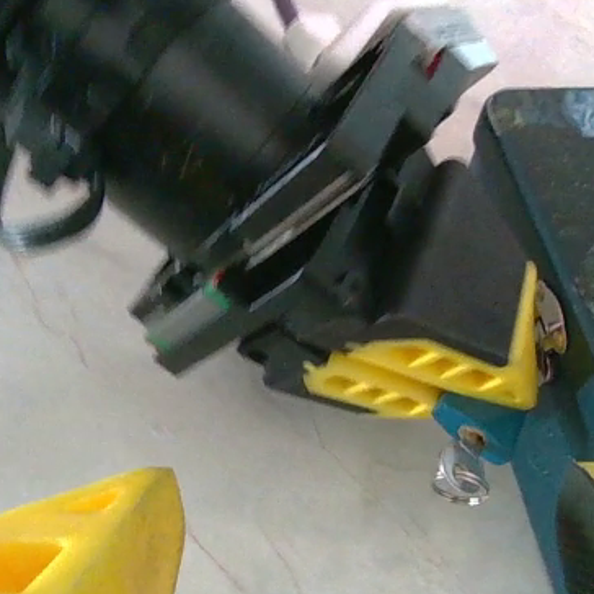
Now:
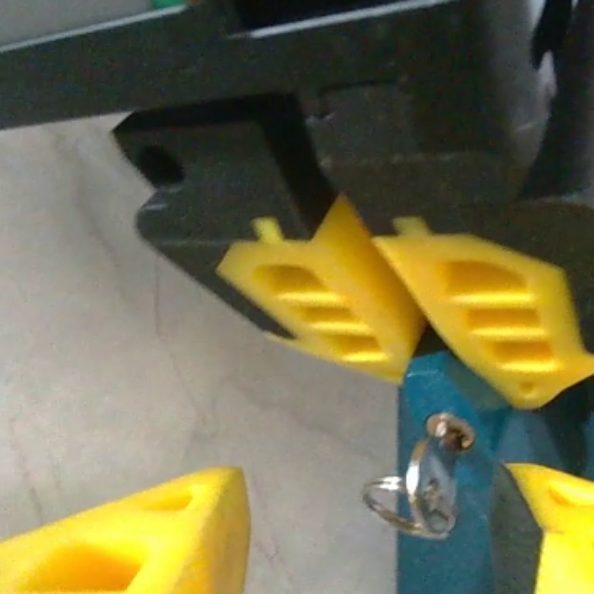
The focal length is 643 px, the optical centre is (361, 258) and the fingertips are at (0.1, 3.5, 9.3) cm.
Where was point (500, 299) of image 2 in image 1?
[425, 359]
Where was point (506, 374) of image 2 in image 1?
[487, 392]
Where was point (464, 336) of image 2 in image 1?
[440, 381]
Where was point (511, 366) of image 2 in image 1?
[484, 387]
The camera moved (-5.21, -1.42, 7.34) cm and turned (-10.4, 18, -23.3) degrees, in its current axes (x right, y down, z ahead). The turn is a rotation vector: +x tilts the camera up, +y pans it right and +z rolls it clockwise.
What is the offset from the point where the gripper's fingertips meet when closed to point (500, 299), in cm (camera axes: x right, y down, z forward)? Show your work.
Match in image 1: (425, 359)
Lens distortion: small
With the camera's turn undone = (425, 359) rotated by (10.4, -18, 23.3) degrees = (204, 221)
Disparity in x = 204 - 500 = -296 px
Pixels from centre = 204 - 361 = -157 px
Depth = (focal length * move right - pixels from centre * move ahead) / disparity = (643 * (-5.21) - (-157) * 7.34) / (-296) = (-3350.03 - (-1152.38)) / (-296) = -2197.65 / (-296) = 7.4 cm
Right of the camera = (x - centre x) * depth / focal length = (500 - 361) * 7.4 / 643 = 1.6 cm
Down from the camera = (y - centre y) * depth / focal length = (299 - 258) * 7.4 / 643 = 0.5 cm
Offset = (right, down, depth) - fingertips = (1.6, 0.5, 7.4) - (0.1, 3.5, 9.3) = (1.5, -3.0, -1.9) cm
Between the fingers? no
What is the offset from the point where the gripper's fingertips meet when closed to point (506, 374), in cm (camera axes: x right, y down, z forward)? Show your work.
Match in image 1: (487, 392)
Lens distortion: small
With the camera's turn undone = (487, 392) rotated by (10.4, -18, 23.3) degrees = (249, 273)
Disparity in x = 249 - 506 = -257 px
Pixels from centre = 249 - 361 = -112 px
Depth = (focal length * move right - pixels from centre * move ahead) / disparity = (643 * (-5.21) - (-112) * 7.34) / (-257) = (-3350.03 - (-822.08)) / (-257) = -2527.95 / (-257) = 9.8 cm
Right of the camera = (x - centre x) * depth / focal length = (506 - 361) * 9.8 / 643 = 2.2 cm
Down from the camera = (y - centre y) * depth / focal length = (374 - 258) * 9.8 / 643 = 1.8 cm
Offset = (right, down, depth) - fingertips = (2.2, 1.8, 9.8) - (0.1, 3.5, 9.3) = (2.1, -1.7, 0.5) cm
Between the fingers? maybe
